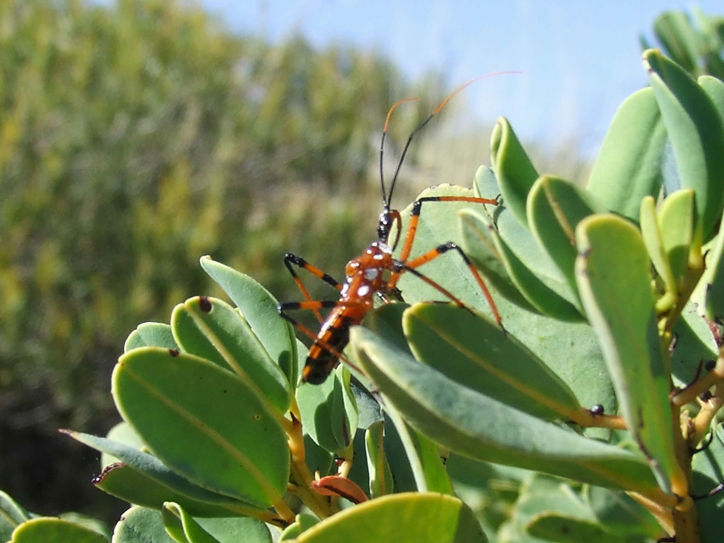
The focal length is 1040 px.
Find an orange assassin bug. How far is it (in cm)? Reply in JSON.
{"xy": [373, 269], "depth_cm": 11.5}
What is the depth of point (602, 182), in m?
0.08
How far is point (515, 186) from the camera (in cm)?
7.5
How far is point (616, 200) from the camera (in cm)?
7.5
